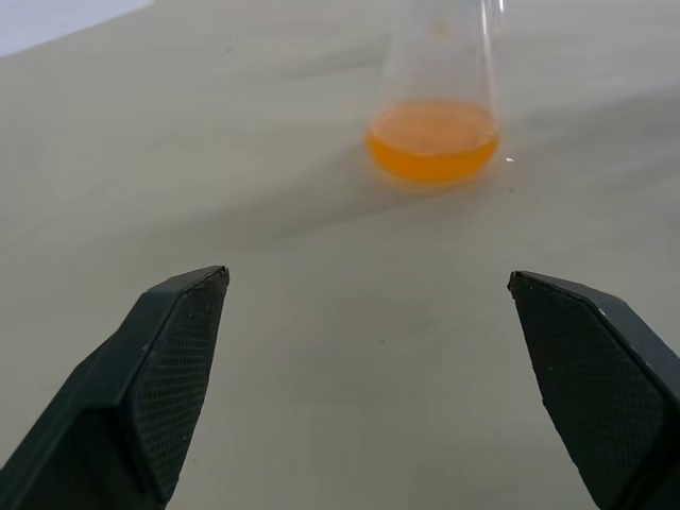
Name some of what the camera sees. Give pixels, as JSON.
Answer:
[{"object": "orange liquid", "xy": [432, 139]}]

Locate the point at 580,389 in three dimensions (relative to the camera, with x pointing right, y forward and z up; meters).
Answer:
(0.042, 0.073, -0.024)

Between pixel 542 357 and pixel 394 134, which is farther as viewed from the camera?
pixel 394 134

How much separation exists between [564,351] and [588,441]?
0.016m

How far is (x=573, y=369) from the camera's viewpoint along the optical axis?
7.5cm

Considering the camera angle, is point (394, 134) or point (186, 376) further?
point (394, 134)

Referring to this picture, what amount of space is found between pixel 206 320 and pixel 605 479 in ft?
0.251

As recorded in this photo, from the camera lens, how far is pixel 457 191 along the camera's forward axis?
0.234 metres

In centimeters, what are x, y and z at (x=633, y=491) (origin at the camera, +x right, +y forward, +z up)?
(4.4, 6.1, -3.5)

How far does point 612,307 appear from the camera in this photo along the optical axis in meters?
0.072

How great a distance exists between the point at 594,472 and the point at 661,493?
0.012m

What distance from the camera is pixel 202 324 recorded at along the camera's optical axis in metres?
0.084

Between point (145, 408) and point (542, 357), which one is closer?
point (145, 408)

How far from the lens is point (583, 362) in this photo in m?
0.072

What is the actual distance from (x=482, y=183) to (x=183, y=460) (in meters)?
0.211

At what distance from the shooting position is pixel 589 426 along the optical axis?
2.78 inches

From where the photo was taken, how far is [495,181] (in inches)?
9.34

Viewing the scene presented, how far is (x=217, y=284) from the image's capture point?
95 mm
